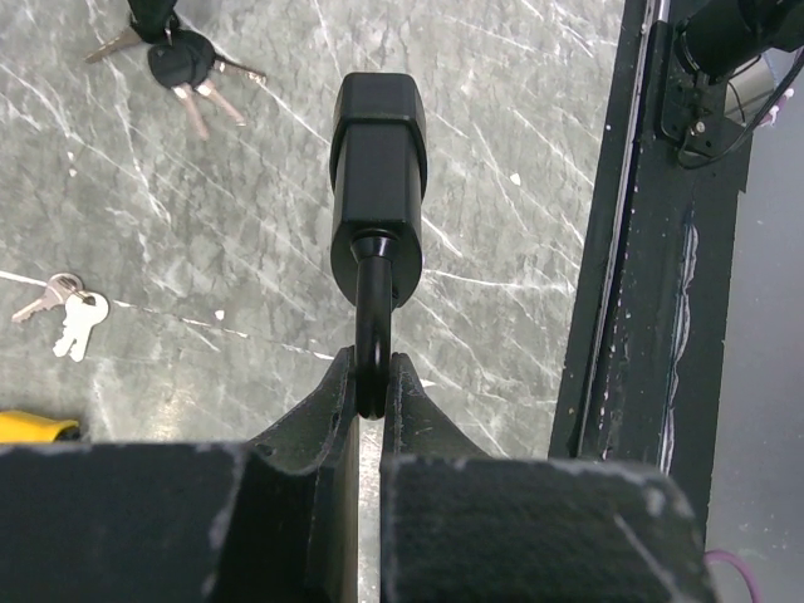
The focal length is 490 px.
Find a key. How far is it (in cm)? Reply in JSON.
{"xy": [84, 313], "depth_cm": 28.7}
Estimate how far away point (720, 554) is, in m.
0.402
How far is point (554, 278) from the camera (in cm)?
39.0
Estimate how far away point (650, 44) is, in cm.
45.1
